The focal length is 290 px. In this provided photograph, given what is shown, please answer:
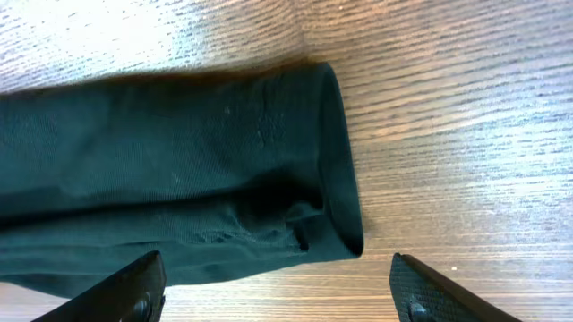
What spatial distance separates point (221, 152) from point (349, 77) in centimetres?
6.3

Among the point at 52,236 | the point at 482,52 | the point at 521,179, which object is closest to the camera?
the point at 482,52

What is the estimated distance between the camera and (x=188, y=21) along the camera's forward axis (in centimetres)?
11.4

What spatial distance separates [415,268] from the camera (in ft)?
0.26

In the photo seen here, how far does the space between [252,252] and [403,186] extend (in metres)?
0.09

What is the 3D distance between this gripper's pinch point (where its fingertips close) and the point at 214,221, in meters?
0.06

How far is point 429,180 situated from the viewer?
13.7cm

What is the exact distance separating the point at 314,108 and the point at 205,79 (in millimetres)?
51

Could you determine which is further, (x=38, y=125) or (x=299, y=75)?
(x=38, y=125)

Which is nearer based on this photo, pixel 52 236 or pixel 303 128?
pixel 303 128

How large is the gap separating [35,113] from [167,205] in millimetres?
77

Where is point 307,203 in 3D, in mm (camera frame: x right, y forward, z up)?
(11, 138, -21)

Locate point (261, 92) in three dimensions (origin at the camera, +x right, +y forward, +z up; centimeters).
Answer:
(-0.9, 11.6, 2.7)

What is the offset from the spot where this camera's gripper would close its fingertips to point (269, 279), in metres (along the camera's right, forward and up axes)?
(-0.010, 0.110, -0.050)

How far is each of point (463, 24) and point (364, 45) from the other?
3.3 centimetres

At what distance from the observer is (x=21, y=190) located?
16.6cm

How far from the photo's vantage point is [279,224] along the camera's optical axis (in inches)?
5.48

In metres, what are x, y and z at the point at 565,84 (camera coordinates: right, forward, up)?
(0.102, 0.105, 0.027)

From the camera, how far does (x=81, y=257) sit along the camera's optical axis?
0.630 ft

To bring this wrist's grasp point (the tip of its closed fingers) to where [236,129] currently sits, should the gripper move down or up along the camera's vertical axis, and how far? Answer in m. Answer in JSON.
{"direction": "up", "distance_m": 0.048}

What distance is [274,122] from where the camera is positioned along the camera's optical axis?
0.12 metres

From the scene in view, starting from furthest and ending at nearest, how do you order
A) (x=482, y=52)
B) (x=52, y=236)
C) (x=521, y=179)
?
1. (x=52, y=236)
2. (x=521, y=179)
3. (x=482, y=52)

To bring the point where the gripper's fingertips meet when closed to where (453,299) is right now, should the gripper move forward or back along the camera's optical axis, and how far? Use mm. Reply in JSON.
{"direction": "back", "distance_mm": 31}

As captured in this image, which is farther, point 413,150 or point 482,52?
point 413,150

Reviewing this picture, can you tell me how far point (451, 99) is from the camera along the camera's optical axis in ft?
0.38

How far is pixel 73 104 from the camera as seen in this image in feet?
0.44

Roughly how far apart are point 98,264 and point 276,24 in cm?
19.3
